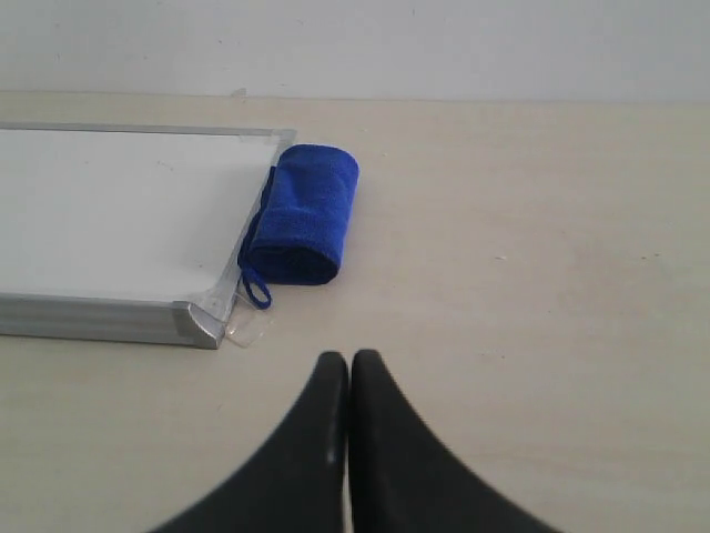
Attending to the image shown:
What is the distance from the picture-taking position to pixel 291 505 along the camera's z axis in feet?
0.210

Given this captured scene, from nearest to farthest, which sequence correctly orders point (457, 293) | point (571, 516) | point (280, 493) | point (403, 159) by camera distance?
point (280, 493) → point (571, 516) → point (457, 293) → point (403, 159)

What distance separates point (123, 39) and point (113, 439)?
51.2 centimetres

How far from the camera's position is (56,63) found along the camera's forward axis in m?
0.679

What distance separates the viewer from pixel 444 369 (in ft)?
1.086

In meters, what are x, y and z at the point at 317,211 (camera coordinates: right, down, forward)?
(-0.027, -0.025, 0.406)

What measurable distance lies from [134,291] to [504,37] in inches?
18.05

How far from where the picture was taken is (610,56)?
595 millimetres

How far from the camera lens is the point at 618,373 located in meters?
0.325

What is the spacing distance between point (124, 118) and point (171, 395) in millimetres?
420

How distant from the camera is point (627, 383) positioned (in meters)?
0.319

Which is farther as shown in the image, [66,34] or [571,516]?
[66,34]

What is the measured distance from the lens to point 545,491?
10.60 inches

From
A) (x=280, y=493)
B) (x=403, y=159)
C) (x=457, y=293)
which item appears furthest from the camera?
(x=403, y=159)

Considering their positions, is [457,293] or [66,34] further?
[66,34]

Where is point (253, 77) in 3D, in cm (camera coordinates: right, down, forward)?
(-12.1, -20.1, 66.1)

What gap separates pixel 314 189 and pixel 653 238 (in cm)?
26.6

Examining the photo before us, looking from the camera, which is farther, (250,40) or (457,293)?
(250,40)

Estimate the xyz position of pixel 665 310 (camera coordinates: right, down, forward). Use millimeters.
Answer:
(206, 44, 365)

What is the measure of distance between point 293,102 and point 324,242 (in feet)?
1.090

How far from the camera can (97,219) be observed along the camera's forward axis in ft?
1.527

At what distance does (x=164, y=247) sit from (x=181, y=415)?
6.36 inches

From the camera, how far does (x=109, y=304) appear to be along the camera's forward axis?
341mm
